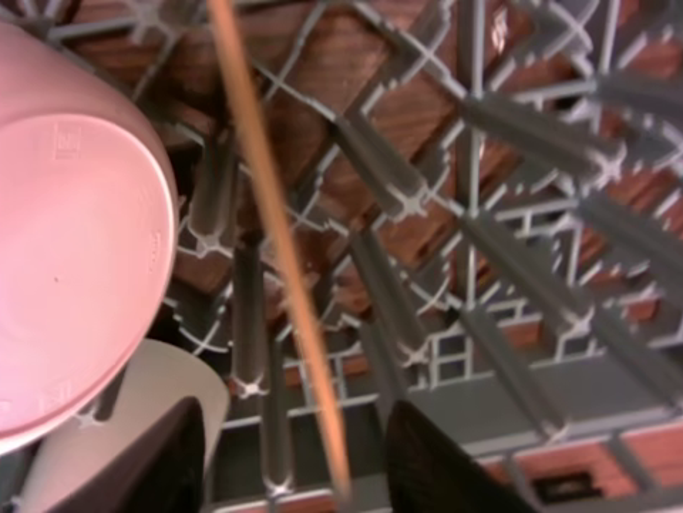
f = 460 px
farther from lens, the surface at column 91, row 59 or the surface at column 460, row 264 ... the surface at column 460, row 264
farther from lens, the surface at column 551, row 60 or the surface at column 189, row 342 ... the surface at column 189, row 342
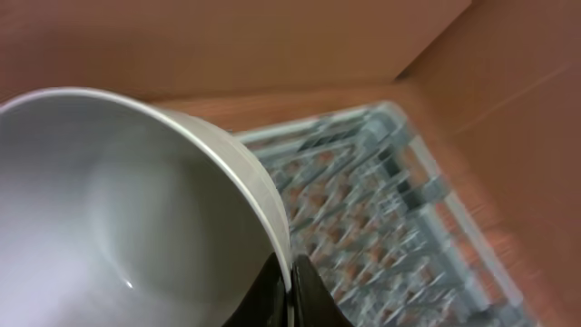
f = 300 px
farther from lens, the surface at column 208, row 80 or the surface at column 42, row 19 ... the surface at column 208, row 80
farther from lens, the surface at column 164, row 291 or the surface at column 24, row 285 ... the surface at column 164, row 291
